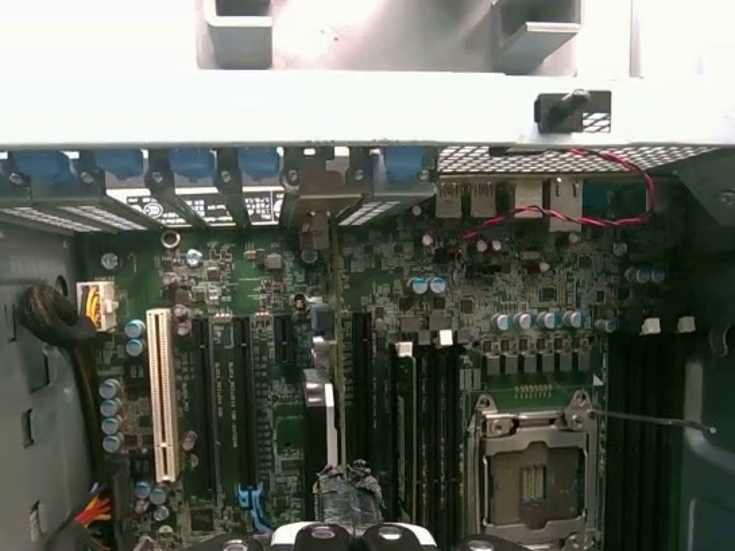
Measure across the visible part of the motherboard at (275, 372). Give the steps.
Actual size ≈ 27.5 cm
Opposite edges: (97, 371), (607, 374)
Size in pixels = √((607 - 97)² + (374 - 371)²) = 510 px
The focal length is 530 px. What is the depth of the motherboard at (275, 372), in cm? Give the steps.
Distance from the camera = focal length × actual size / size in pixels = 530 × 27.5 / 510 = 28.6 cm
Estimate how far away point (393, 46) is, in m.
0.281
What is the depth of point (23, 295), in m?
0.206
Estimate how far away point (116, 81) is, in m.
0.118
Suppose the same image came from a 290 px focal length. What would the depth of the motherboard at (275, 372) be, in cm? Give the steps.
Distance from the camera = focal length × actual size / size in pixels = 290 × 27.5 / 510 = 15.6 cm
